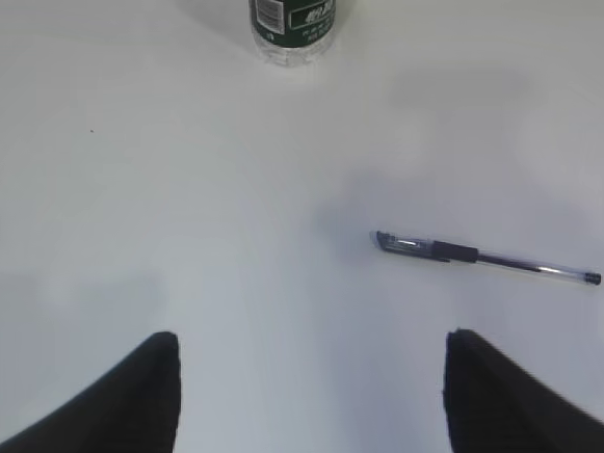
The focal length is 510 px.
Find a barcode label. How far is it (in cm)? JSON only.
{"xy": [271, 21], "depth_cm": 33.5}
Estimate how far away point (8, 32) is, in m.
0.383
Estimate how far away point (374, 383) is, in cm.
32.3
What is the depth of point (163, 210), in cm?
35.0
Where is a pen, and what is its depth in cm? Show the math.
Pixel: (421, 248)
Opposite edges: (376, 241), (601, 278)
Size in pixels = sqrt((601 - 376)^2 + (278 - 241)^2) = 228 px
Real size ≈ 15.1 cm
Depth = focal length * real size / size in pixels = 510 * 15.1 / 228 = 33.8 cm
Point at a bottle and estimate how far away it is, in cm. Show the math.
Pixel: (292, 30)
Opposite edges: (254, 33), (333, 33)
Size in pixels = 333 - 254 = 79 px
Real size ≈ 5.6 cm
Depth = focal length * real size / size in pixels = 510 * 5.6 / 79 = 36.2 cm
